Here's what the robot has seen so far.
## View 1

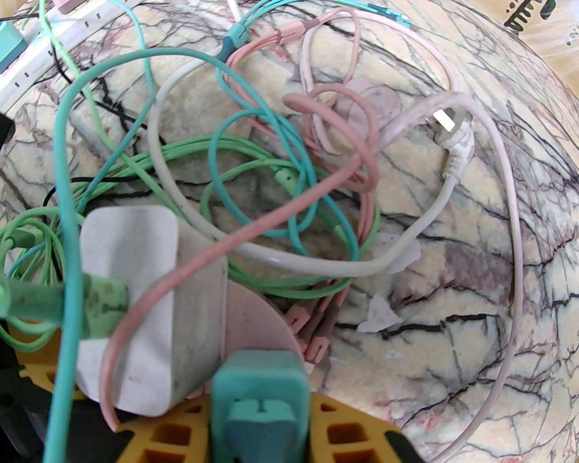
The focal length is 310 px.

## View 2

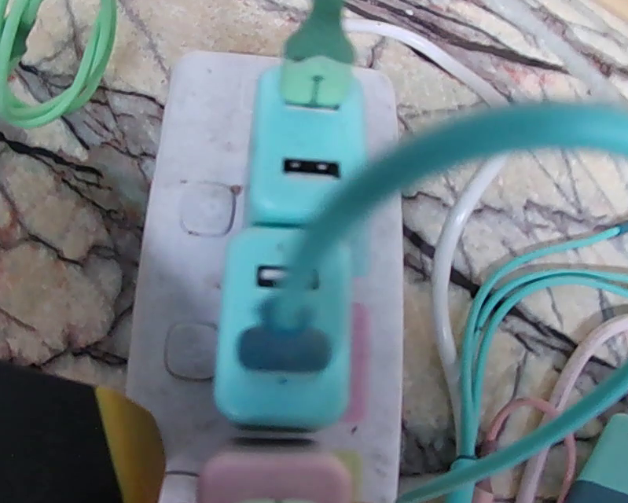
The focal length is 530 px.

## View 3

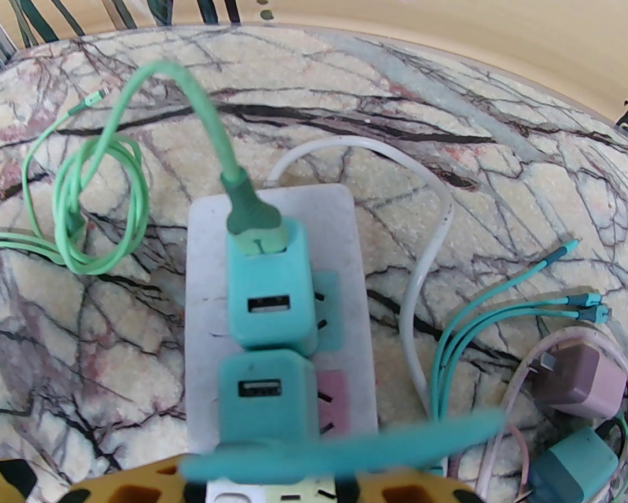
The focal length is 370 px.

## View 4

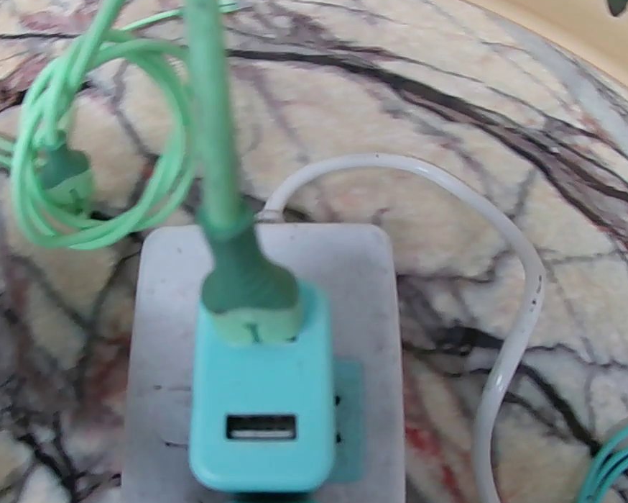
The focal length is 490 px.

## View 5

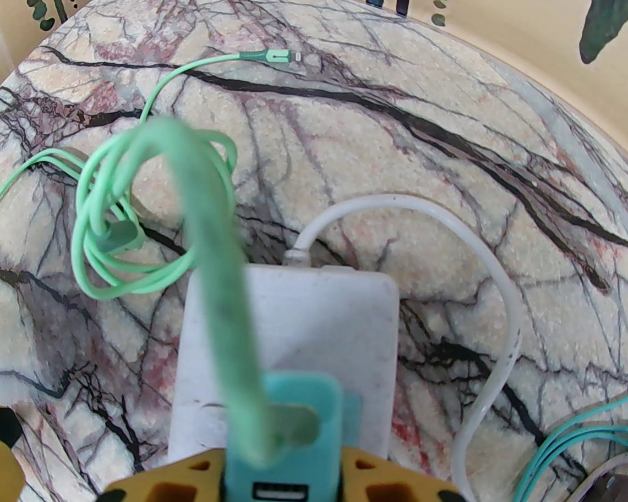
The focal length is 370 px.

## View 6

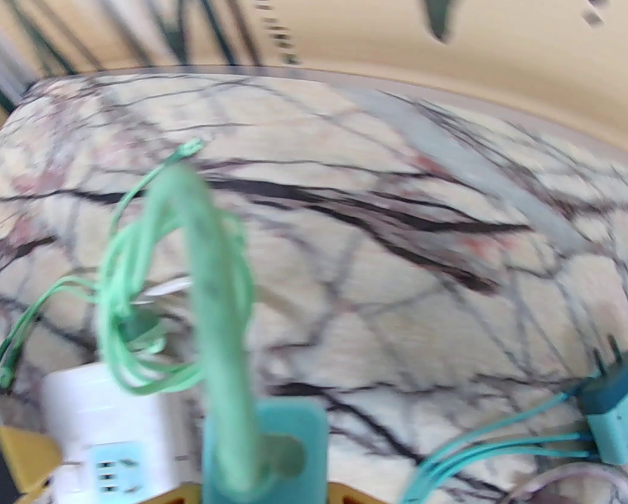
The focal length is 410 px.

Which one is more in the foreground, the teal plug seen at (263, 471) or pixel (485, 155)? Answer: The teal plug seen at (263, 471)
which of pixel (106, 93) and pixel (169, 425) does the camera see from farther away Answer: Pixel (106, 93)
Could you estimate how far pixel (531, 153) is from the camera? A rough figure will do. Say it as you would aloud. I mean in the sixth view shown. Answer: Twenty-three centimetres
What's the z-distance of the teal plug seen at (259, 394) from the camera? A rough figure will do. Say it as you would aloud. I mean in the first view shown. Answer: Seven centimetres
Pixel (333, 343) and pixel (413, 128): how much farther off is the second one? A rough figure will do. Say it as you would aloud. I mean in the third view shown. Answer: Eight centimetres
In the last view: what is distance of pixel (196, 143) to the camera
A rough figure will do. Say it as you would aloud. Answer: Twenty-seven centimetres
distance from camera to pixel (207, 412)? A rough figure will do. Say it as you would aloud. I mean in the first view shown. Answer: Seven centimetres
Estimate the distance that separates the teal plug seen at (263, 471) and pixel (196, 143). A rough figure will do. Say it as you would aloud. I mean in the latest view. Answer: Twenty-five centimetres
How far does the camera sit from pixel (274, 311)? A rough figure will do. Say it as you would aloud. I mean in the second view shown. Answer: Ten centimetres
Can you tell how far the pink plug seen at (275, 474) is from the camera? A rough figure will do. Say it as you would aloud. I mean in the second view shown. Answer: Eight centimetres
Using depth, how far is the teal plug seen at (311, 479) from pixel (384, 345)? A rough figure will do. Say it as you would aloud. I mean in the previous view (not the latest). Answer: Six centimetres
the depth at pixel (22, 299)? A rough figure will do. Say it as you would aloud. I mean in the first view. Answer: Four centimetres
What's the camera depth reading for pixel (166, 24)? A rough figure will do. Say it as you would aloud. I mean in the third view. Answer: Thirty-one centimetres
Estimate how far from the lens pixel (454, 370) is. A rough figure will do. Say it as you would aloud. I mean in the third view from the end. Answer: Sixteen centimetres
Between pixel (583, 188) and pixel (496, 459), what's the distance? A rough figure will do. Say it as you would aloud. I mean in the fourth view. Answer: Thirteen centimetres
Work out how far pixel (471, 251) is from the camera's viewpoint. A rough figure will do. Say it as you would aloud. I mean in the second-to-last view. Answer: Seventeen centimetres
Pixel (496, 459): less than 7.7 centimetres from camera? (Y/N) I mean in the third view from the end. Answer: N
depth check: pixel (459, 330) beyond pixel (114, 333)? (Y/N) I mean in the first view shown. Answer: Y
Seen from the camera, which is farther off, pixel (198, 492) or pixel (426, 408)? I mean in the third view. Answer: Pixel (426, 408)
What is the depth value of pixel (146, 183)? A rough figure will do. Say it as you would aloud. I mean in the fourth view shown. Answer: Nineteen centimetres
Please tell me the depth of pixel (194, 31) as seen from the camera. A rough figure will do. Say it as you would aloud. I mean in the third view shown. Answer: Twenty-seven centimetres
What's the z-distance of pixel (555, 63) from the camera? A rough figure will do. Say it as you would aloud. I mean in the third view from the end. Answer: Twenty-four centimetres
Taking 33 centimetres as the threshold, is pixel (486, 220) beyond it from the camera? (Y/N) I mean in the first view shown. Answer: N
